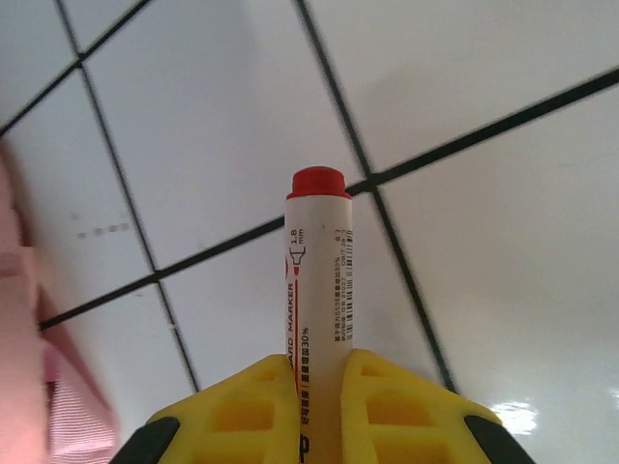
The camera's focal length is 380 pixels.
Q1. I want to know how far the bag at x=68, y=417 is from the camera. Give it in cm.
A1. I'd estimate 17.9 centimeters.

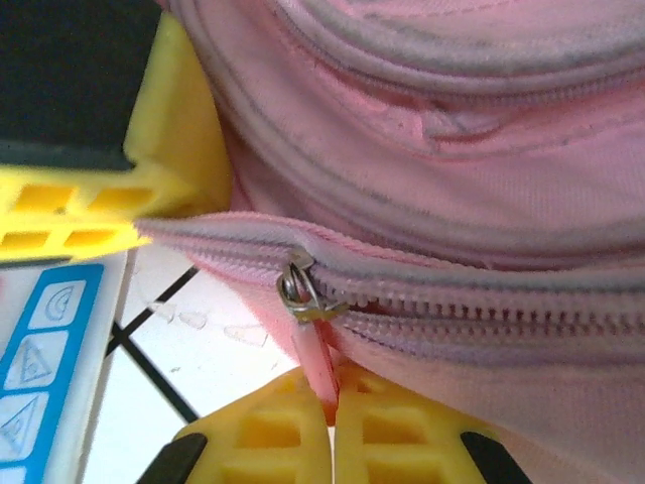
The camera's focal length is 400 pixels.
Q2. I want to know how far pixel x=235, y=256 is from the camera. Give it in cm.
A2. I'd estimate 7.6 centimeters.

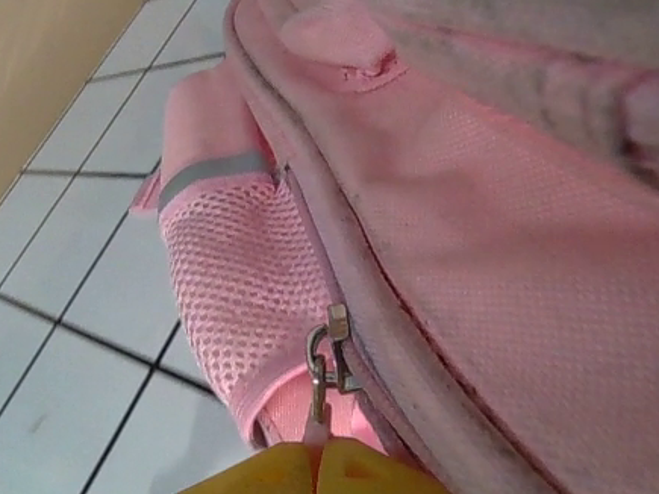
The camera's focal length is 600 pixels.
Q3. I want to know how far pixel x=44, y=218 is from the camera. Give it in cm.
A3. I'd estimate 40.9 centimeters.

